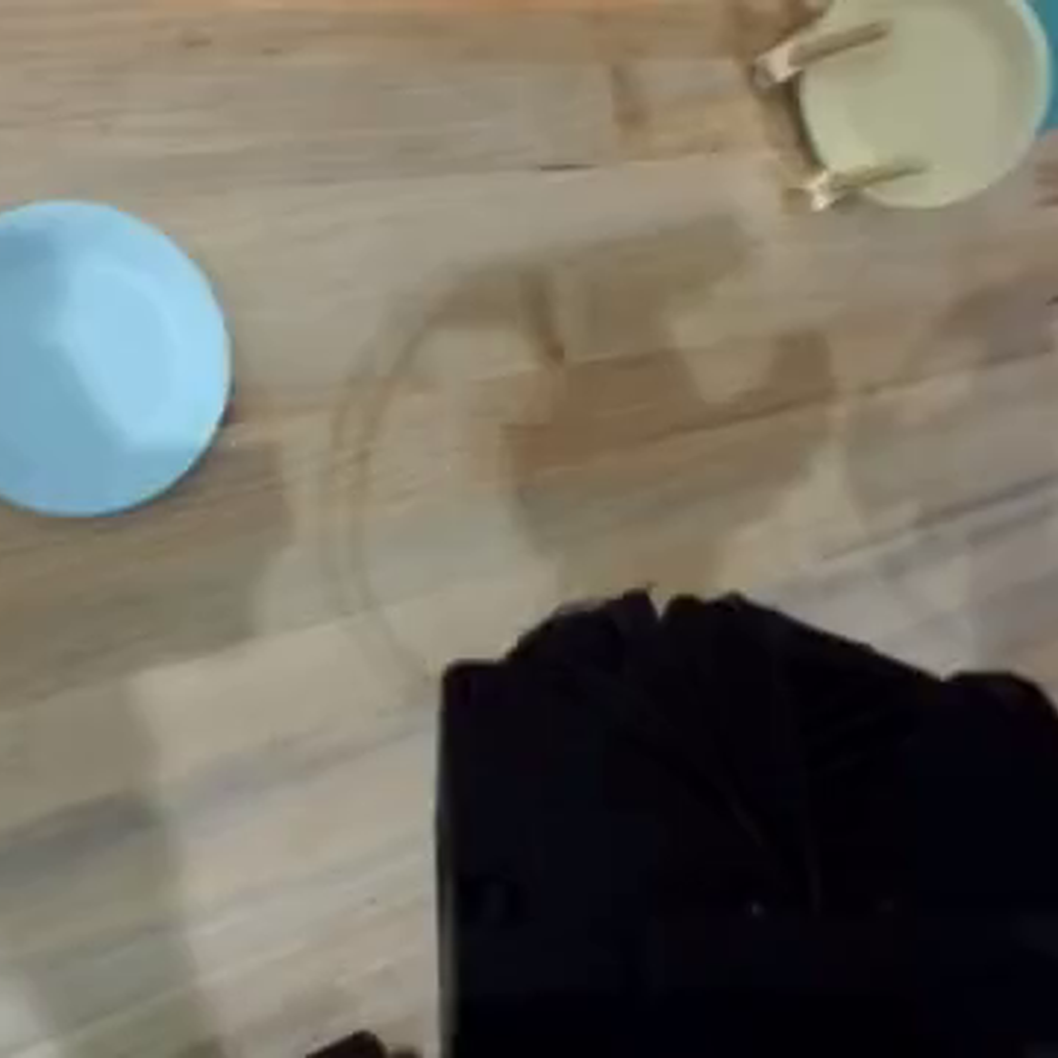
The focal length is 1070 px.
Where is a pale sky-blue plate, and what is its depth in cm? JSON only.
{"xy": [72, 357], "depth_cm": 40.2}
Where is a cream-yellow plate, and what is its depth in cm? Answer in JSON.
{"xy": [921, 95], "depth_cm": 50.5}
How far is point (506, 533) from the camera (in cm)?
51.0
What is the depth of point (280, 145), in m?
0.435
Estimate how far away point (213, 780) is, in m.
0.454
